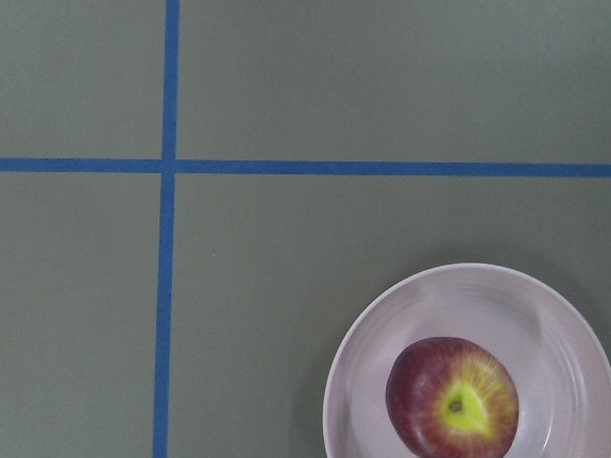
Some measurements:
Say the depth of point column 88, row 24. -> The camera's distance to point column 88, row 24 comes out to 0.363m.
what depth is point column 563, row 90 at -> Point column 563, row 90 sits 0.381m from the camera.
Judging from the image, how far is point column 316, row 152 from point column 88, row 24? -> The actual distance between point column 316, row 152 and point column 88, row 24 is close to 0.193m.
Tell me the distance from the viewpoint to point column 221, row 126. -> Point column 221, row 126 appears at a camera distance of 0.362m.
